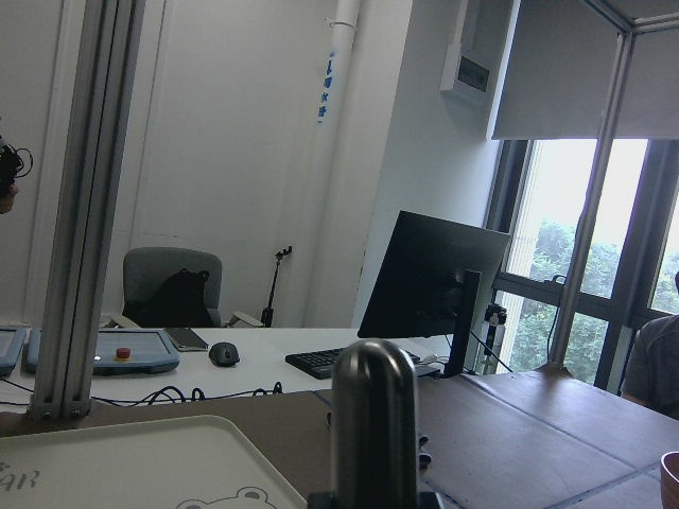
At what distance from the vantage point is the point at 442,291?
4.289 feet

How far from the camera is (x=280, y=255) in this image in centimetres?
301.9

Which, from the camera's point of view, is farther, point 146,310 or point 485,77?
point 485,77

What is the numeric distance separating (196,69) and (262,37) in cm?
43.6

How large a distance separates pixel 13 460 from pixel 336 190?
231.4 centimetres

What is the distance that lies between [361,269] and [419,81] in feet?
3.353

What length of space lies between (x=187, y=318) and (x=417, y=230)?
1.243 metres

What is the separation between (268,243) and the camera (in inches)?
118.30

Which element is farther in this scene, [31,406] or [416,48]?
[416,48]

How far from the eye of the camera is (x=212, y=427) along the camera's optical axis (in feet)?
2.219

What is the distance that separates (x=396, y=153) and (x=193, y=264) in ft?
3.809

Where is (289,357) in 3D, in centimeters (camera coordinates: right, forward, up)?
(-13.7, 132.5, -27.0)

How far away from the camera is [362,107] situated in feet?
8.611

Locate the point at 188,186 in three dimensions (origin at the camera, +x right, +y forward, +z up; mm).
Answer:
(-812, 2642, 382)

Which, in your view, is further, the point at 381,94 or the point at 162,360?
the point at 381,94

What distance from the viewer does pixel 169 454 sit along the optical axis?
23.33 inches

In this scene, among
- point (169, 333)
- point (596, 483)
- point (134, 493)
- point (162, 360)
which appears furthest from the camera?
point (169, 333)

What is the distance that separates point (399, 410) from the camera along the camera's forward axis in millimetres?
113

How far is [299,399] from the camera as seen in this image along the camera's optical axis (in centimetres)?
83.8

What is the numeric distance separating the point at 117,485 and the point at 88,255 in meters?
0.270

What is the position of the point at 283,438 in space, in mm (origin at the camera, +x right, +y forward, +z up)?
(-79, 692, -254)

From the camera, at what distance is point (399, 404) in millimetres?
114

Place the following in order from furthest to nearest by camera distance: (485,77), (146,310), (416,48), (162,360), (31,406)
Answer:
(485,77) > (416,48) > (146,310) > (162,360) > (31,406)
